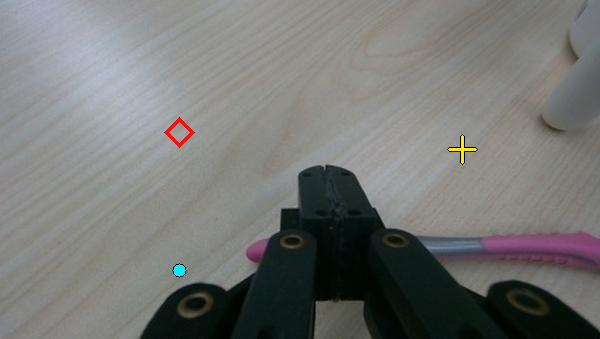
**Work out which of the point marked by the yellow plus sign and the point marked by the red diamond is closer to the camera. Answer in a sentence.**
The point marked by the yellow plus sign is closer.

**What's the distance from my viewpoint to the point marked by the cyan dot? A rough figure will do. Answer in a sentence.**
I'd estimate 0.12m.

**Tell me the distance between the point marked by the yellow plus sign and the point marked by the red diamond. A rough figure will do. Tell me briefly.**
0.13m

